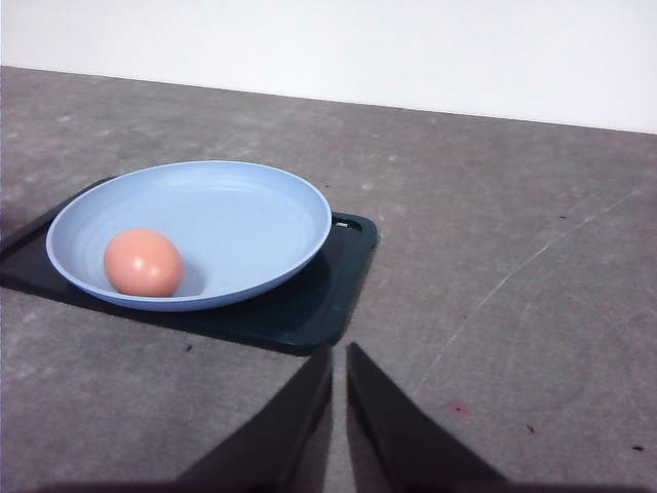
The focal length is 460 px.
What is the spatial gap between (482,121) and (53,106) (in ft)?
1.929

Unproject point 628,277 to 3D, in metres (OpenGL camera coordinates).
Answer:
(0.224, -0.025, -0.359)

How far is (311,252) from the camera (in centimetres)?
30.9

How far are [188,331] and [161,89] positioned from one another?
0.543 metres

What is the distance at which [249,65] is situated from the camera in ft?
2.316

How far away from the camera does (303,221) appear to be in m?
0.374

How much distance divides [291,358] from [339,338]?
0.033 m

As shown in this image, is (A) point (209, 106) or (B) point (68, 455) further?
(A) point (209, 106)

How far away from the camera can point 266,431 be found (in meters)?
0.079

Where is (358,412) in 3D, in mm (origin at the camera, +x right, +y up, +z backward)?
(4, -33, -91)

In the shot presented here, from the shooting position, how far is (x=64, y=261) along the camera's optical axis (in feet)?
0.990

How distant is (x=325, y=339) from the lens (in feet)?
0.915

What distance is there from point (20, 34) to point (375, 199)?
2.296 ft

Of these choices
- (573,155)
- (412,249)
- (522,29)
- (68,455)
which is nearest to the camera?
(68,455)

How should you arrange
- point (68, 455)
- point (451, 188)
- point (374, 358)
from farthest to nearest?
1. point (451, 188)
2. point (374, 358)
3. point (68, 455)

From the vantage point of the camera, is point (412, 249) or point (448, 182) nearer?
point (412, 249)

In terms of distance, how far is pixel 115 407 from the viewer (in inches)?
9.50

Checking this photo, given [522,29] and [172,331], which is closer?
[172,331]

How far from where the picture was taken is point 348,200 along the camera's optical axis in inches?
17.49

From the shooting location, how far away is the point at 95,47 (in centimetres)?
74.1

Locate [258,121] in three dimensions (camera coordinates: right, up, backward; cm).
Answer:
(-10.5, 16.4, -61.5)

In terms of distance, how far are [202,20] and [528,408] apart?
67.2 centimetres

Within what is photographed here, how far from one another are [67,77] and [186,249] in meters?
0.577
